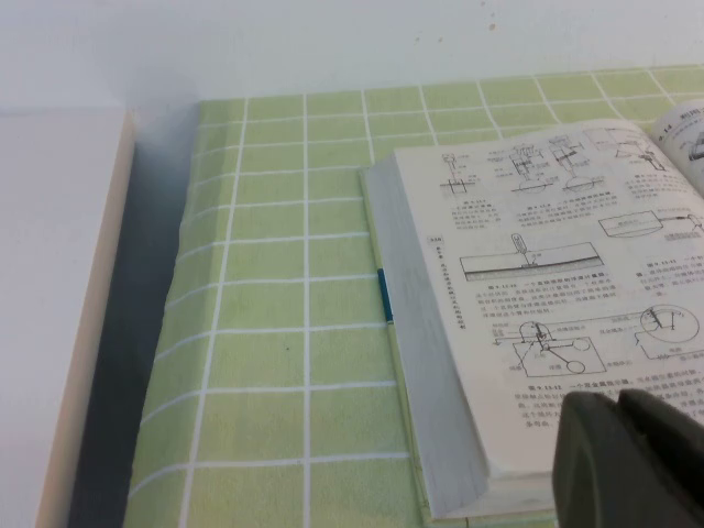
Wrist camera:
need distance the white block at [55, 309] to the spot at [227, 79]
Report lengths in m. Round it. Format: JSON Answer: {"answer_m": 0.26}
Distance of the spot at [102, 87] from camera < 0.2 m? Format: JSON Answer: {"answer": false}
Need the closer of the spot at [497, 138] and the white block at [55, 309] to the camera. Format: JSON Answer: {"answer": "white block at [55, 309]"}
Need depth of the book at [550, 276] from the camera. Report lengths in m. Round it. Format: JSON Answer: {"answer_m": 0.36}
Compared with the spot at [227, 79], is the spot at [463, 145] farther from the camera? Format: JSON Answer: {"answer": false}
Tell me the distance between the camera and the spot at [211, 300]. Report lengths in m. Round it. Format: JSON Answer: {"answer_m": 0.39}
